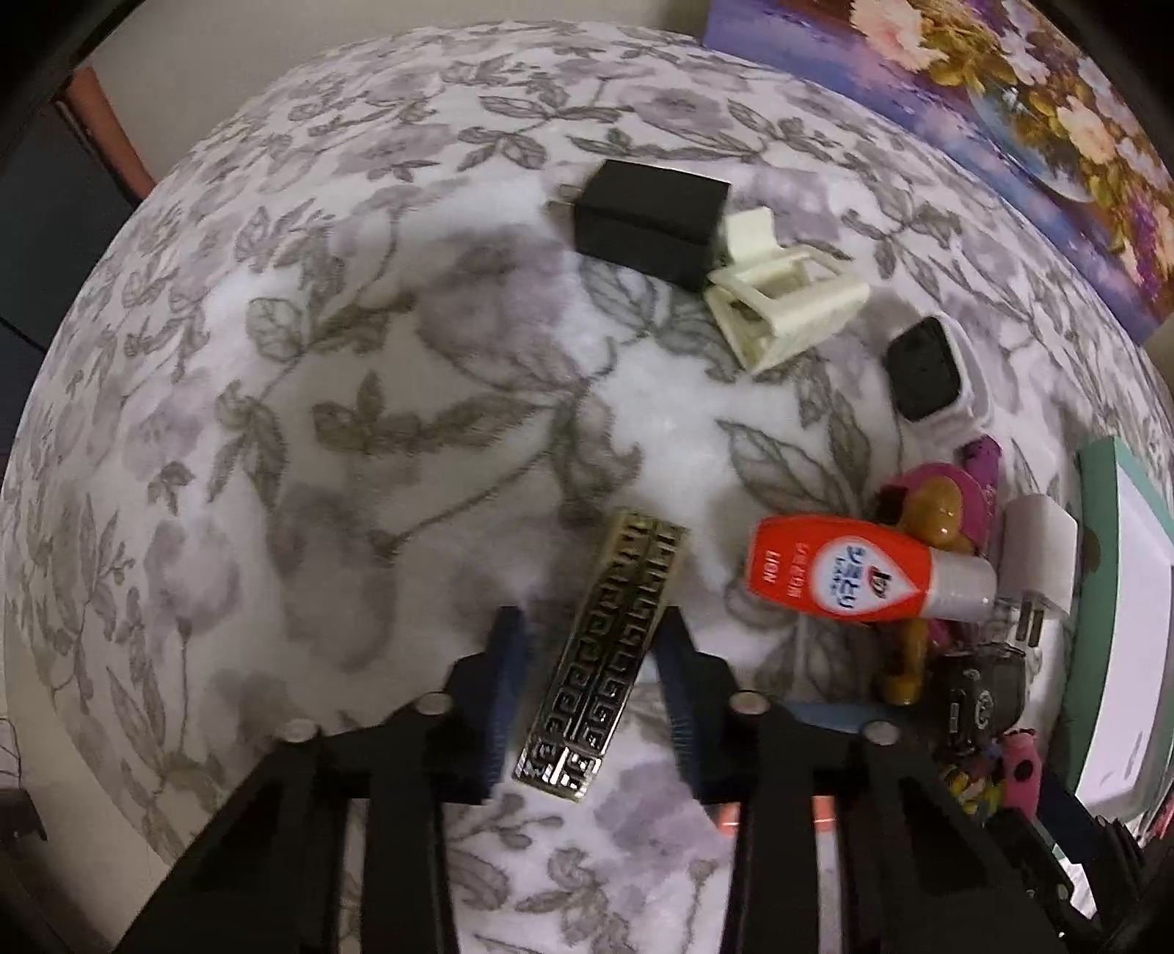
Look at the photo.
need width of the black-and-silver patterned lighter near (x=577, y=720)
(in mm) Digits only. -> 20
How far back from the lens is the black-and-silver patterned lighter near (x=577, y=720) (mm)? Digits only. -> 110
